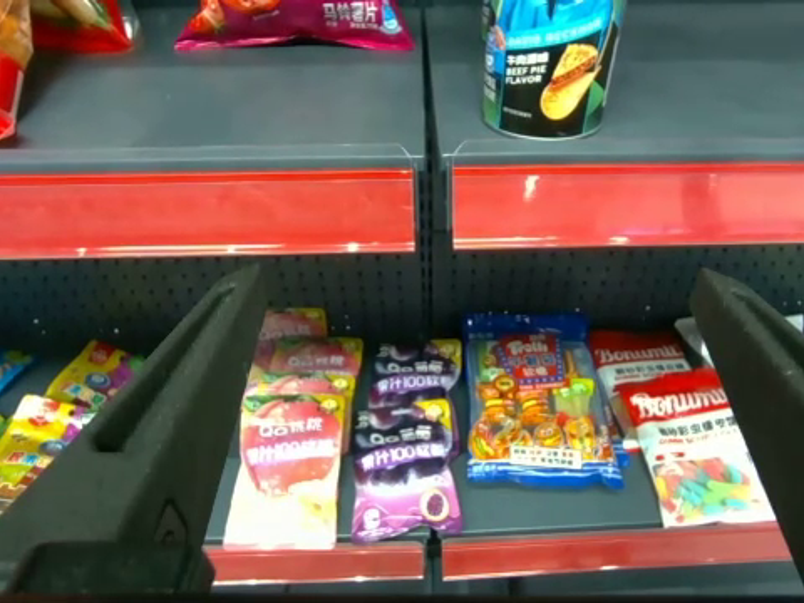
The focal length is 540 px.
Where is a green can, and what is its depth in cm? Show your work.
Position in the image: (551, 67)
Edges: (484, 69), (610, 69)
Span in pixels = 610 - 484 = 126 px
Physical span ≈ 6.1 cm
Distance from the camera = focal length × physical span / span in pixels = 540 × 6.1 / 126 = 26.1 cm
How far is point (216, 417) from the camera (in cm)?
9.4
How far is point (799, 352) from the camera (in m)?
0.094
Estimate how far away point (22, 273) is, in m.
0.644
